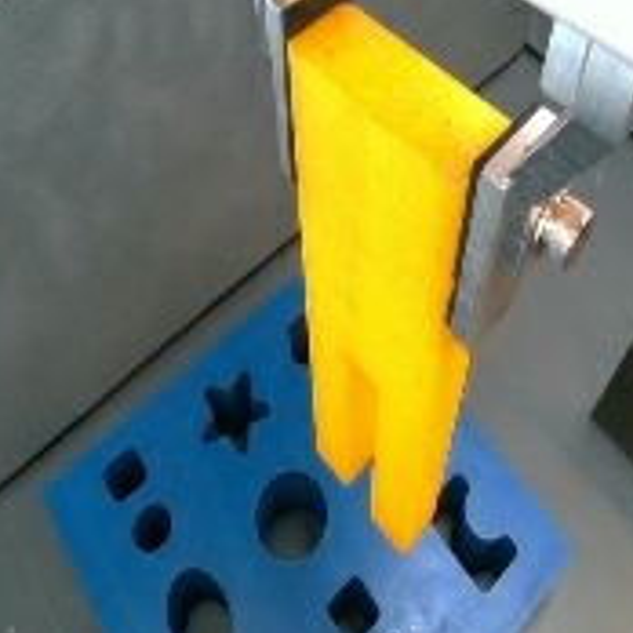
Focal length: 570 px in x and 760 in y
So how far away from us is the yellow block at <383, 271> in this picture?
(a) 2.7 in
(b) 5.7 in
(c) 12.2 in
b

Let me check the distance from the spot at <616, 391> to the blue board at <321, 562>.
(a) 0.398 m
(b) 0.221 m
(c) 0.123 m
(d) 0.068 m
b

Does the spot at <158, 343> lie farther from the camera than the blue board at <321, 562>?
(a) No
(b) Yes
b

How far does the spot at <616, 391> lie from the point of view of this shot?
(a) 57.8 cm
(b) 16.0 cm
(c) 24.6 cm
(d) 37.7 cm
d

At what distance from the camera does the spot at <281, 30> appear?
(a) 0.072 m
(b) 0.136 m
b

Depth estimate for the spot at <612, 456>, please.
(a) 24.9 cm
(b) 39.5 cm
b

